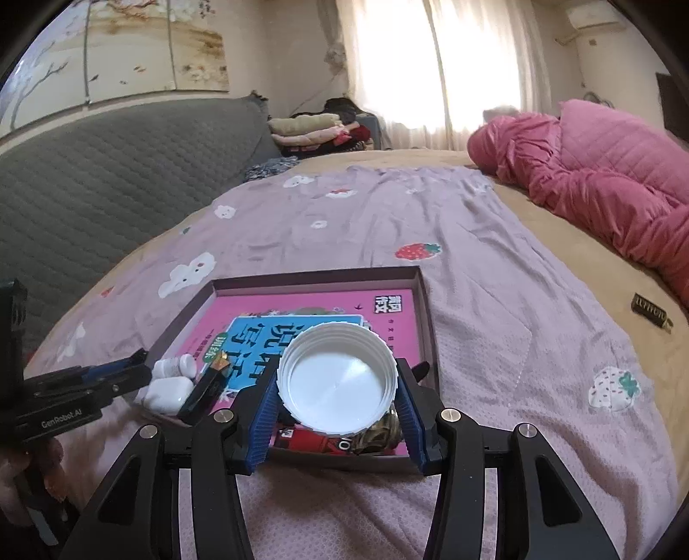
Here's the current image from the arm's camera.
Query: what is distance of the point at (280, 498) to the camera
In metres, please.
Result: 0.150
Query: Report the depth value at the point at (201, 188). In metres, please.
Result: 1.018
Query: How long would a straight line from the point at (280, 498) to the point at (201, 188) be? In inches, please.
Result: 48.0
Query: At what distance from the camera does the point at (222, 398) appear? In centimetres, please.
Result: 22.5
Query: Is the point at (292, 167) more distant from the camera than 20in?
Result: Yes.
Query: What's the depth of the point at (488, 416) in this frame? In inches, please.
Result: 6.9
